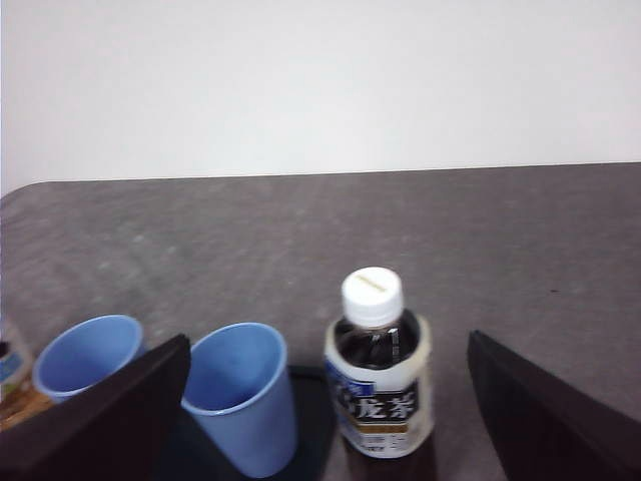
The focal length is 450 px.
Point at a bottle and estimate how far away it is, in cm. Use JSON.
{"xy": [379, 346], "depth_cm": 23.7}
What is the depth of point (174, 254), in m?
0.657
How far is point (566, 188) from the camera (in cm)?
64.3
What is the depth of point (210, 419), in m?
0.306
